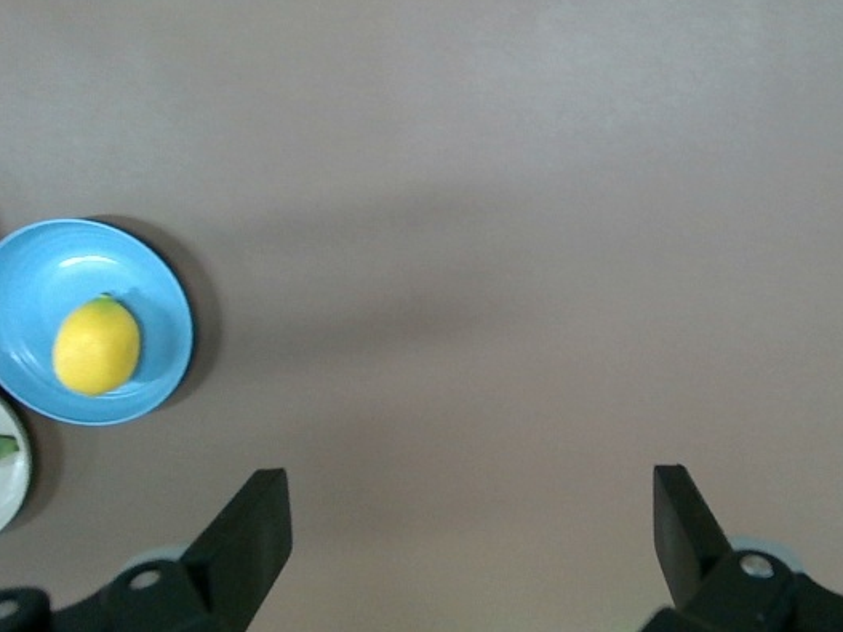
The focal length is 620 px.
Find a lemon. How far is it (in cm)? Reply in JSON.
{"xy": [96, 351], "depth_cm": 53.5}
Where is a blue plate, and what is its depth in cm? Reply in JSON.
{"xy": [59, 263], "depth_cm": 57.1}
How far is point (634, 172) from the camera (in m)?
0.565
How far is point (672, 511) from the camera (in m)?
0.130
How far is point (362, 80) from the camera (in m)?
0.549
